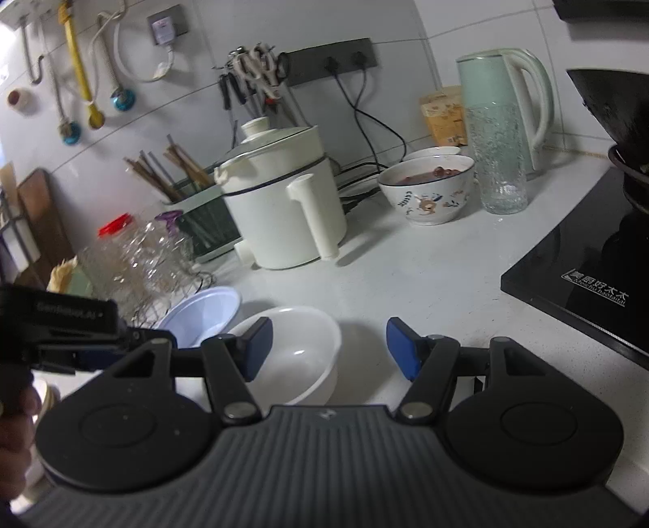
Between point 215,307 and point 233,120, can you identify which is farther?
point 233,120

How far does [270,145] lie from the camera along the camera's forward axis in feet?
1.165

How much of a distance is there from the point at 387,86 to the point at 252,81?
411 mm

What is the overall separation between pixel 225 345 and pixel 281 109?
55.9cm

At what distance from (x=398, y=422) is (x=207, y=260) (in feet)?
1.917

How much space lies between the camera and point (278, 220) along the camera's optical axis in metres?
0.397

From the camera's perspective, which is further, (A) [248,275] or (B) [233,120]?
(B) [233,120]

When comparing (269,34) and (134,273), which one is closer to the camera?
(134,273)

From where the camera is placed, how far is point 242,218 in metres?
0.411

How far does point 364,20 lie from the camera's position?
0.648 meters

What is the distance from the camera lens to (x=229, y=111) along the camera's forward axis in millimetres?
603

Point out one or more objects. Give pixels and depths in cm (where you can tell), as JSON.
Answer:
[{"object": "white bowl", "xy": [295, 345], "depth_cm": 26.0}, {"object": "pale blue bowl", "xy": [203, 313], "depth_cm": 35.2}, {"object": "black cooktop", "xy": [588, 284]}]

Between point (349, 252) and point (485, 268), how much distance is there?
193 millimetres

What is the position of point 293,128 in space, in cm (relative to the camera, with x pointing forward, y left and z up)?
(41.3, 5.2, 17.5)

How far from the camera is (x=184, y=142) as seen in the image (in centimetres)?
58.5

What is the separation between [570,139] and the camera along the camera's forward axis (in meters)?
0.500

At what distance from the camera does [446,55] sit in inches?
27.93

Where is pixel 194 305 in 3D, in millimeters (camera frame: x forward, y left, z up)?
(347, 170, -72)
